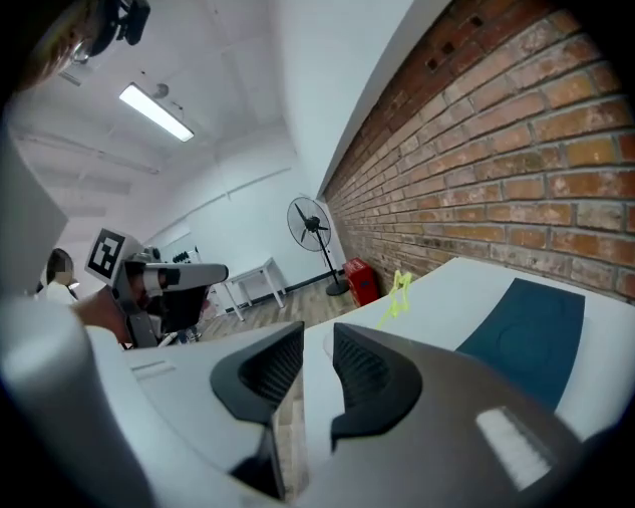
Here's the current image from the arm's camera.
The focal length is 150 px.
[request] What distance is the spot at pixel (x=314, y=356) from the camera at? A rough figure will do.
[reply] Estimated at 0.3 m.
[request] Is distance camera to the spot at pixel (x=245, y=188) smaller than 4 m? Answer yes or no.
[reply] Yes.
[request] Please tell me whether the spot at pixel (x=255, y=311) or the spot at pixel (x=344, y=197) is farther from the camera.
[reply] Looks like the spot at pixel (x=255, y=311).
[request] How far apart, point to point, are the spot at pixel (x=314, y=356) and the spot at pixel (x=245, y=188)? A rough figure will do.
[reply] It's about 2.8 m.
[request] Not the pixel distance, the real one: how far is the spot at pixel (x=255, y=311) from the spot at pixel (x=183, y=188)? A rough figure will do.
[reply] About 2.8 m, straight-line.
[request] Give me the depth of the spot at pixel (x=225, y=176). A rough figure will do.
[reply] 2.3 m or so.
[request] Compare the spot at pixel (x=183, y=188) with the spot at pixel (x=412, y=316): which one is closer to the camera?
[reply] Going with the spot at pixel (x=412, y=316).
